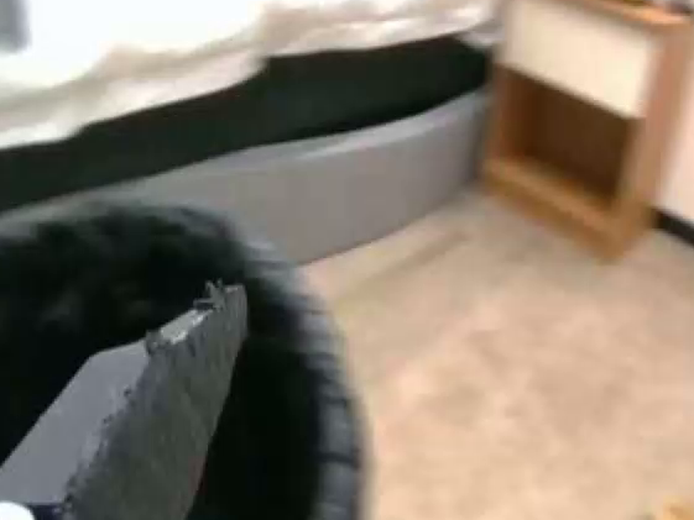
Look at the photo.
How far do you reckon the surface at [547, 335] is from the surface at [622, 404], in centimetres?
Approx. 18.5 centimetres.
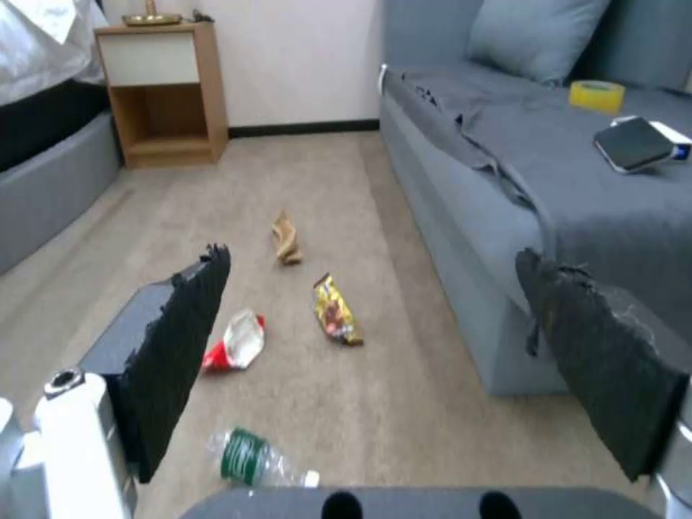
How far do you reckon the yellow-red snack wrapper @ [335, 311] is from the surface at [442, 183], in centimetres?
Approx. 33.6 centimetres.
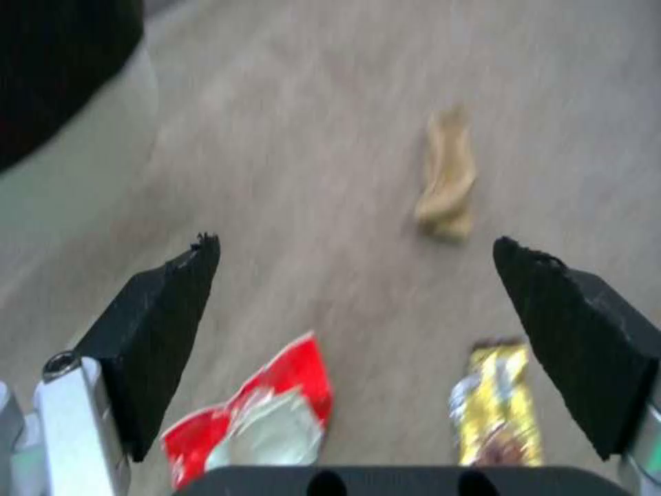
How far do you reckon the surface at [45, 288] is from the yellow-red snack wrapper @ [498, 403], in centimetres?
Approx. 54.9 centimetres.
